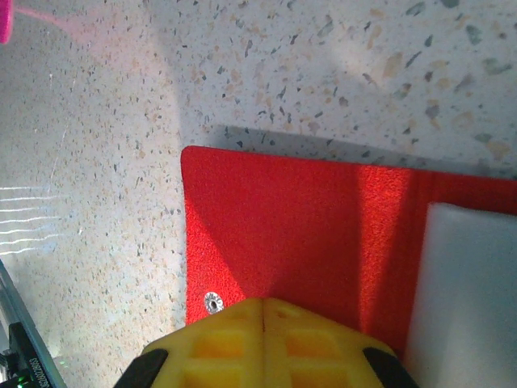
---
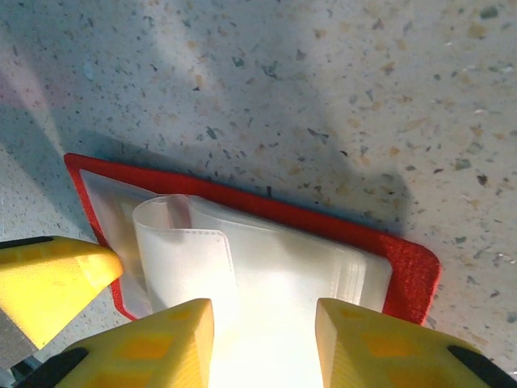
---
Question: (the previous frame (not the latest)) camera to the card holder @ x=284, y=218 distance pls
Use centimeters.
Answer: Around 8.4 centimeters

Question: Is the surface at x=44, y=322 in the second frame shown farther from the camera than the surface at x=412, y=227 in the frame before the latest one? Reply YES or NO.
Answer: YES

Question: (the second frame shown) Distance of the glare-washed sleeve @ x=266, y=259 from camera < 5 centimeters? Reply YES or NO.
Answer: NO

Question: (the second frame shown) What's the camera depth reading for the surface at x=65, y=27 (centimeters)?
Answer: Around 13.8 centimeters

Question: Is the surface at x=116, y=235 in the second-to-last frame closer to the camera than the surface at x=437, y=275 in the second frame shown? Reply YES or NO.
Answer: NO

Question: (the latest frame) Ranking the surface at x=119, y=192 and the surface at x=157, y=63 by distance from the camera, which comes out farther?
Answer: The surface at x=119, y=192

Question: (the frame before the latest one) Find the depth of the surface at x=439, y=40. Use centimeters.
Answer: Around 6.3 centimeters

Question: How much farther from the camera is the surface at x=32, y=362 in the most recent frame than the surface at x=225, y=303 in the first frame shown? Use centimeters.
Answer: 26.7 centimeters

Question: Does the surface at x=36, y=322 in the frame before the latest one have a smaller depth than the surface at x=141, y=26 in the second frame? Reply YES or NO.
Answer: NO

